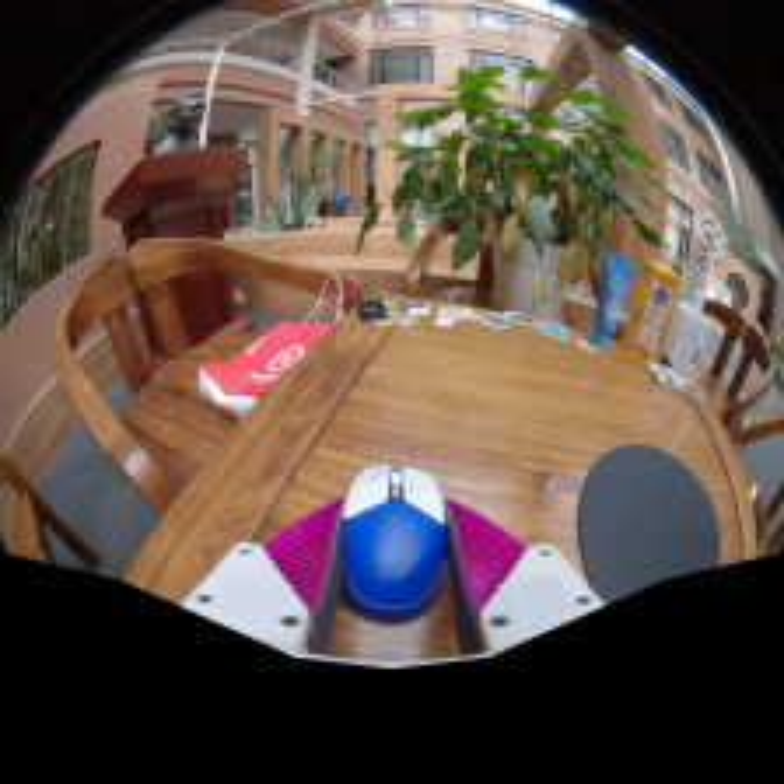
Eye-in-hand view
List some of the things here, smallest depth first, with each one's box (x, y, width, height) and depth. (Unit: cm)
1. blue tube: [592, 252, 42, 98]; 35.4 cm
2. black computer mouse: [357, 301, 28, 21]; 44.5 cm
3. small sticker: [539, 322, 28, 21]; 45.9 cm
4. small sticker: [480, 312, 31, 17]; 46.8 cm
5. wooden chair: [56, 238, 273, 276]; 47.7 cm
6. red tote bag: [200, 290, 132, 126]; 50.7 cm
7. wooden chair: [402, 228, 92, 80]; 115.3 cm

